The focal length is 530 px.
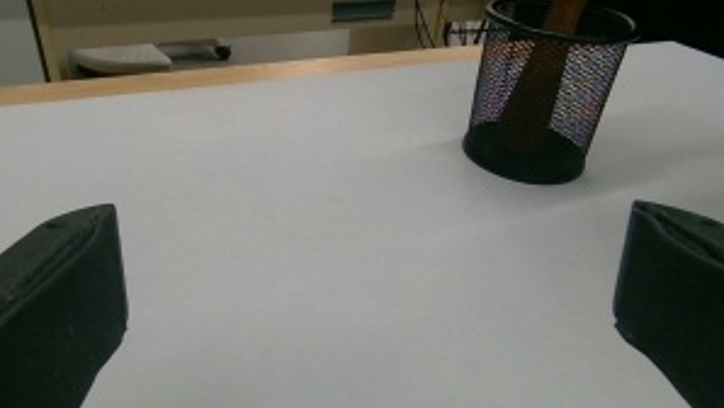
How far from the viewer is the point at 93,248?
7.7 centimetres

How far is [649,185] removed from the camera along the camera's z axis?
36.5 cm

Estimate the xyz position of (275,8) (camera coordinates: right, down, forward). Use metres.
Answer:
(-0.247, -0.559, 1.473)

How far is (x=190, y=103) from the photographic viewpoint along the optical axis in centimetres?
40.3

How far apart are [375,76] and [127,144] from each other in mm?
238

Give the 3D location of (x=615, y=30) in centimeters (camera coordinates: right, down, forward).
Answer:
(15.5, -10.7, 33.5)

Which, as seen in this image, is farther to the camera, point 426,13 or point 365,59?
point 426,13

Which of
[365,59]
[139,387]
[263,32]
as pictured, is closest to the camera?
[139,387]

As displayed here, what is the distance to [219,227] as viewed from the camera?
0.28 metres

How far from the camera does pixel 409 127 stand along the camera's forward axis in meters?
0.40

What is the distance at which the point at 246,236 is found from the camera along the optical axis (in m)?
0.27

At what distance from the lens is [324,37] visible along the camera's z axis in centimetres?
196.3

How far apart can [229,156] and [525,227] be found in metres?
0.19

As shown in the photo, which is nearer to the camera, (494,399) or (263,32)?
(494,399)

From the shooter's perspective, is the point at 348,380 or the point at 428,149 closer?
the point at 348,380

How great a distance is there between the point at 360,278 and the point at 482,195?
0.11 meters

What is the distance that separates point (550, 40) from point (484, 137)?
0.07 metres

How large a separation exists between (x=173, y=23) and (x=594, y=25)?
1272mm

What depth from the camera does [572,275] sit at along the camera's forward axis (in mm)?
278

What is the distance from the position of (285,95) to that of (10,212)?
0.23 m

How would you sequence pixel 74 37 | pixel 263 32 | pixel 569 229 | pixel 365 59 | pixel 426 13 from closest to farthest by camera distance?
pixel 569 229, pixel 365 59, pixel 74 37, pixel 263 32, pixel 426 13

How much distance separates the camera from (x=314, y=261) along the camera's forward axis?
0.26 metres

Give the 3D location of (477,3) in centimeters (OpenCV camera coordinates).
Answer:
(37.6, -65.9, 175.1)
